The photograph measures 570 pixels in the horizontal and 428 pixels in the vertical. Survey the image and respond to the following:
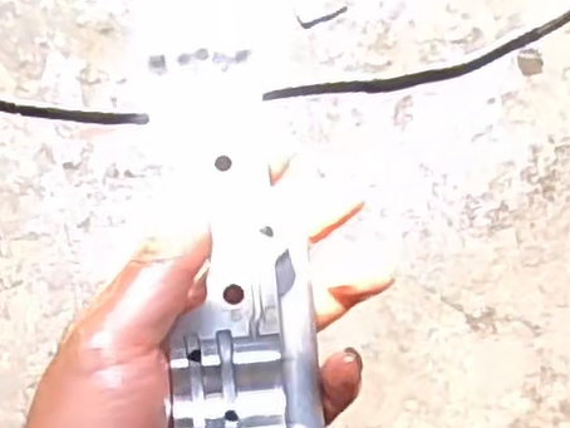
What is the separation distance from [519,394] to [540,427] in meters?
0.02

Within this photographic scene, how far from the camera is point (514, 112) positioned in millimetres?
488

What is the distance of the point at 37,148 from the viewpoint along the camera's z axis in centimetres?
49.2

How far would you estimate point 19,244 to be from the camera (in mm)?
485

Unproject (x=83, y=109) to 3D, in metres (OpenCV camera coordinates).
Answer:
(-0.117, -0.060, 0.494)

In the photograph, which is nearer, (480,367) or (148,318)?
(148,318)

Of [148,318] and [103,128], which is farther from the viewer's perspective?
[103,128]

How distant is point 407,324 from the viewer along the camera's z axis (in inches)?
18.69

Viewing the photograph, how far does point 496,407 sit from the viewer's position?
0.47 meters

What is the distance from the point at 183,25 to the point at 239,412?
29.3 centimetres

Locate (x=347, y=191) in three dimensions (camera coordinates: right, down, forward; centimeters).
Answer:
(3.4, -1.2, 48.1)

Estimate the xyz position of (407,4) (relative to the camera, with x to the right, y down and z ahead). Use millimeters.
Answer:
(69, -119, 500)

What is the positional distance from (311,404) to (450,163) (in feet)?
0.80

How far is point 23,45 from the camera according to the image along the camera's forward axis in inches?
19.67

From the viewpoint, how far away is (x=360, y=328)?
1.558 feet

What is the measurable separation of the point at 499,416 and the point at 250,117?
21.6 cm

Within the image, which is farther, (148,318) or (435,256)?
(435,256)

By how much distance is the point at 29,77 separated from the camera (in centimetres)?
49.7

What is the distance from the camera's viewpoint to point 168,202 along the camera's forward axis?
48.6 cm

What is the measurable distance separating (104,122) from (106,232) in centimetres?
6.5
